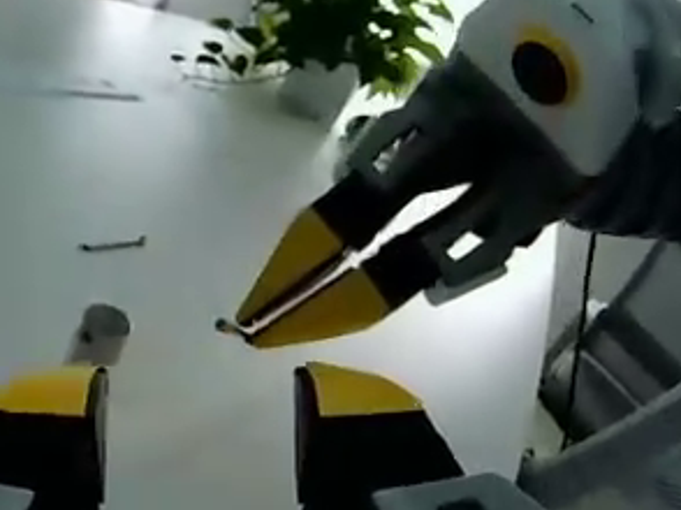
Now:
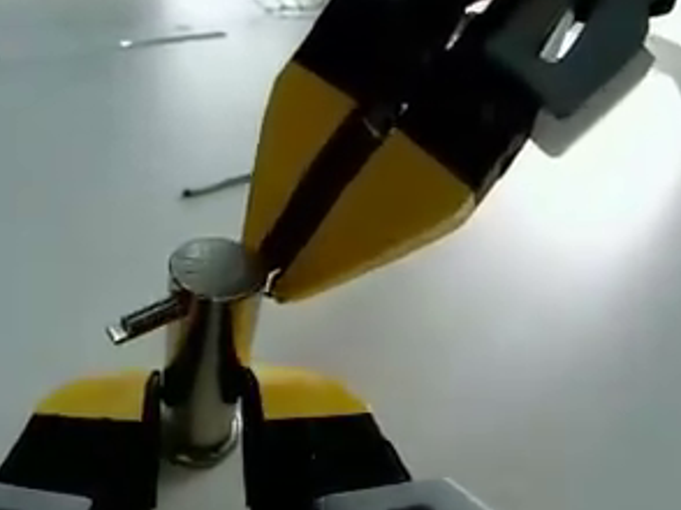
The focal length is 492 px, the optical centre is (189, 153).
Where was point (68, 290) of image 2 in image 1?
[0, 303]
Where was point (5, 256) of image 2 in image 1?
out of view
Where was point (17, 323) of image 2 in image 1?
out of view
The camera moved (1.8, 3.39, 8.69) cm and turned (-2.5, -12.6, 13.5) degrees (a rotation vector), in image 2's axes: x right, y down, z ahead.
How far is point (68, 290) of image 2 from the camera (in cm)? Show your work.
Match in image 1: (0, 303)
Lens distortion: too large to triangulate
Depth by eye ≈ 17.3 cm
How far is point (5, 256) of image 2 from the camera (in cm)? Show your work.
Match in image 1: out of view, so can't triangulate
Depth by eye ≈ 18.5 cm
